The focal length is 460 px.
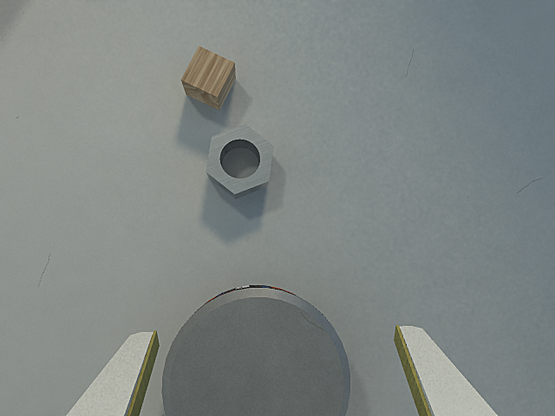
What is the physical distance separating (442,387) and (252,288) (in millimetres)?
120

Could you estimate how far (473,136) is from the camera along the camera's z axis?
0.856 ft

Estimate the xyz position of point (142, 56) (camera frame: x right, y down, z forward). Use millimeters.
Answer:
(-75, -84, 254)

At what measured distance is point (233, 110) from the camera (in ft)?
0.831

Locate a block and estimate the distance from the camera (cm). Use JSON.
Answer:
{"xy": [209, 78], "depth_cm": 23.3}

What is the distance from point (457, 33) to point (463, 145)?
2.65 inches

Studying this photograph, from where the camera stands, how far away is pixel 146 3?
0.258 metres

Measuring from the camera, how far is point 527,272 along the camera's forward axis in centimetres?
25.3

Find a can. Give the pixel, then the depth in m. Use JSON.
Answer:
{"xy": [257, 359], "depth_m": 0.203}

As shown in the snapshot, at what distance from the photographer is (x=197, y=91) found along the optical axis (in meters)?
0.238

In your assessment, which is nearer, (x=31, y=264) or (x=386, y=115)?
(x=31, y=264)

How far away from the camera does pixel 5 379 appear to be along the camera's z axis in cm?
22.8

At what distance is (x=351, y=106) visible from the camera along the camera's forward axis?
10.17 inches

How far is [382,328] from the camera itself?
244 mm

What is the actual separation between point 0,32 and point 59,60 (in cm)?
3.5

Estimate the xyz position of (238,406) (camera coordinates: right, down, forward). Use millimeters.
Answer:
(-17, 87, 200)

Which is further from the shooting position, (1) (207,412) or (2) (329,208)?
(2) (329,208)

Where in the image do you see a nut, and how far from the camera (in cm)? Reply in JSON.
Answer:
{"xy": [241, 141], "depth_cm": 23.9}

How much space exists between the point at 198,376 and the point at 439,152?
174 mm
